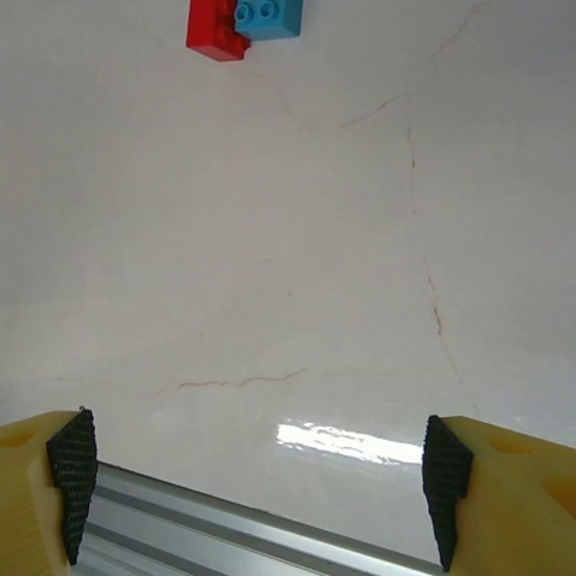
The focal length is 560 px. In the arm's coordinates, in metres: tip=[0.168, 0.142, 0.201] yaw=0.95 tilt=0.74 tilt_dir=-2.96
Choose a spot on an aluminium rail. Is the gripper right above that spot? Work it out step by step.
Aluminium rail: pixel (227, 546)
Where the gripper would land: (489, 324)
Error right in the picture ≈ -0.150 m
Error up in the picture ≈ -0.146 m
Picture right, in the arm's axes = (cos(yaw), sin(yaw)) = (cos(0.95), sin(0.95)) = (0.582, 0.813)
Picture up, in the arm's axes = (-sin(yaw), cos(yaw)) = (-0.813, 0.582)
Move = error right · picture right + error up · picture up = -0.150 · (0.582, 0.813) + (-0.146) · (-0.813, 0.582) = (0.031, -0.207) m
Target = tip + move = (0.168, 0.142) + (0.031, -0.207) = (0.199, -0.065) m
Length of the move = √(0.031² + (-0.207)²) = 0.209 m
Lined up (within 0.02 m)? 0.209 ≥ 0.02, so no
